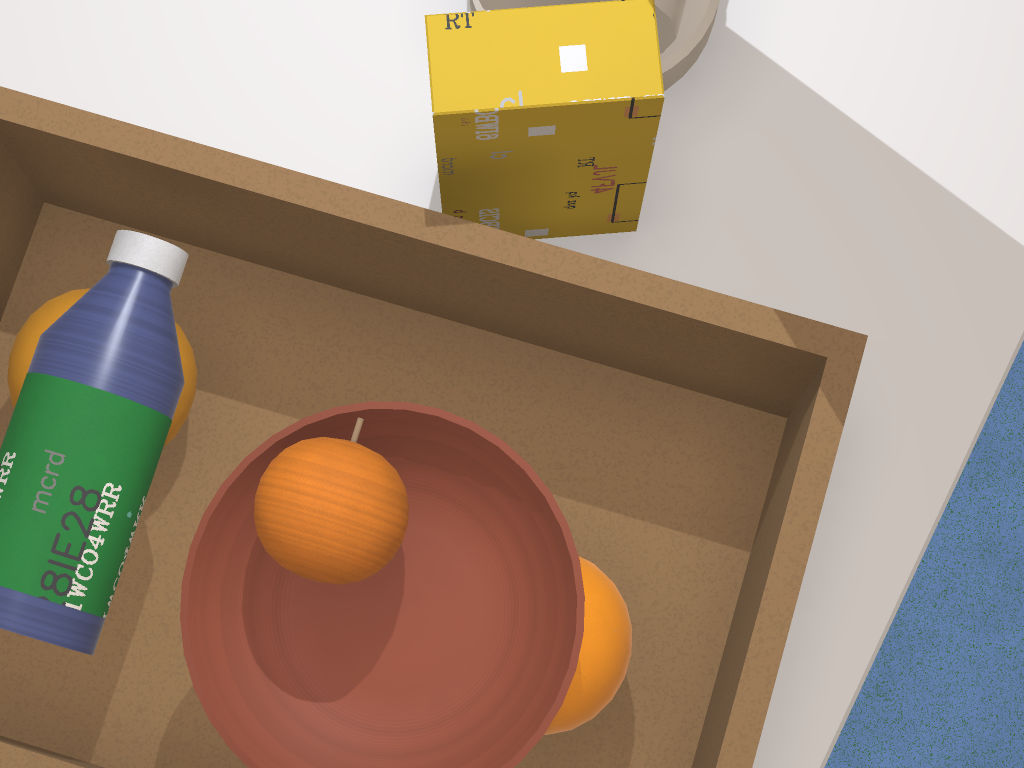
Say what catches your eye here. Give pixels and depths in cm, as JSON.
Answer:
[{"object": "bottle", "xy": [88, 445], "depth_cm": 77.8}, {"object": "bowl", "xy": [401, 633], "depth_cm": 81.8}]

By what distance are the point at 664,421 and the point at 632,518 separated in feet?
0.15

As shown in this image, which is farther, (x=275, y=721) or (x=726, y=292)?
(x=726, y=292)

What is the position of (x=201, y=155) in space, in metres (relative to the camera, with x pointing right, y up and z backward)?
(-0.125, 0.092, -0.821)

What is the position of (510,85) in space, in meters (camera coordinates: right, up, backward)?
(-0.001, 0.113, -0.771)

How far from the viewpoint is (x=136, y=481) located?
0.79 metres

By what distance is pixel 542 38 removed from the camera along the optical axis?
2.545ft

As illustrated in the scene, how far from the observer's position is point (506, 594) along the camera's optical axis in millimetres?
812

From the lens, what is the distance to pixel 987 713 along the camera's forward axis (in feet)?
5.51

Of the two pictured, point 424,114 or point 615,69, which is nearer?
point 615,69

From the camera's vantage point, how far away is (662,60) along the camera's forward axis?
3.021ft

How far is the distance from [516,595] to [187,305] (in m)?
0.23

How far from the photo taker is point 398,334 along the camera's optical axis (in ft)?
3.04

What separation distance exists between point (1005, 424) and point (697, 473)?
2.909ft

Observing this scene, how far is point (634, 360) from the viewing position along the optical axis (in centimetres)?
89.8

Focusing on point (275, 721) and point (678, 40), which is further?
point (678, 40)

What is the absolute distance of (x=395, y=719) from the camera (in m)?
0.81

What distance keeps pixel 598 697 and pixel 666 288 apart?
16.9 cm
